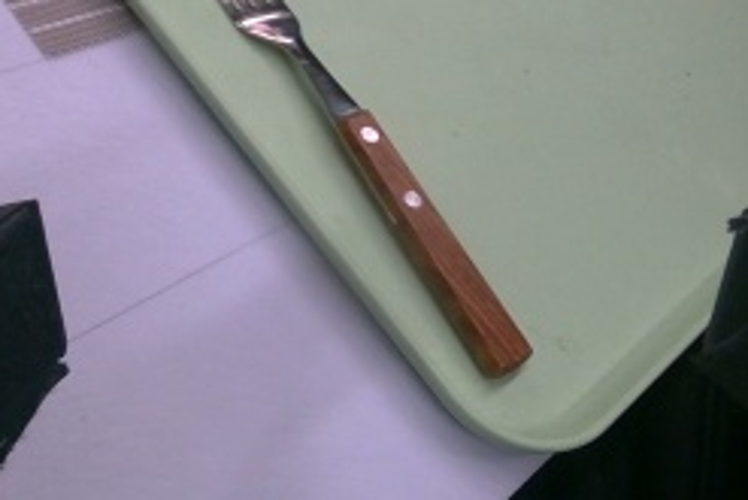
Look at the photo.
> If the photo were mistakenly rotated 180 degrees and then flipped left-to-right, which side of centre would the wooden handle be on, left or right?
right
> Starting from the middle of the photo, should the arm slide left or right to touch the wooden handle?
right
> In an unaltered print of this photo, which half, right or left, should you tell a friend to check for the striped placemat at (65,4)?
left
